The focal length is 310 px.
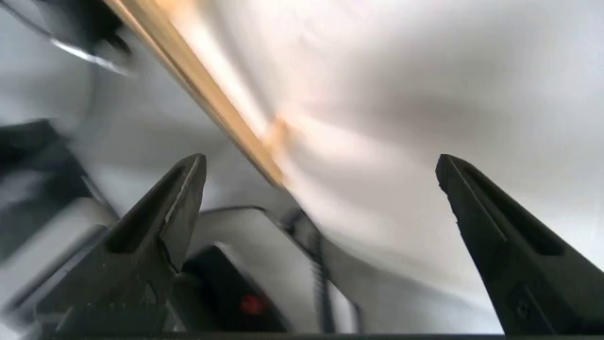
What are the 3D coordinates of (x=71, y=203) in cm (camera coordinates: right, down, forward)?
(-38.3, 5.6, 51.5)

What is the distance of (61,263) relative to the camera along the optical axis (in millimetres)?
446

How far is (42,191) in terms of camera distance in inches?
20.78

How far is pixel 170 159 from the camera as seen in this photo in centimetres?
94.3

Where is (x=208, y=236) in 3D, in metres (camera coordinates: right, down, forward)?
(-0.238, 0.173, 0.805)

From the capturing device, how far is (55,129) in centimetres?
61.5

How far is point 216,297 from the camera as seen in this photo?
0.712m

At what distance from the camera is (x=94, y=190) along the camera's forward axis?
1.799 feet

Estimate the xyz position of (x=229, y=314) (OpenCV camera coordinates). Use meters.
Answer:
(-0.158, 0.327, 0.697)

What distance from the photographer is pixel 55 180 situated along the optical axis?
54.0 centimetres

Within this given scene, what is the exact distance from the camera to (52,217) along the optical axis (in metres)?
0.500

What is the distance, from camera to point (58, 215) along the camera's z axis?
1.628 ft
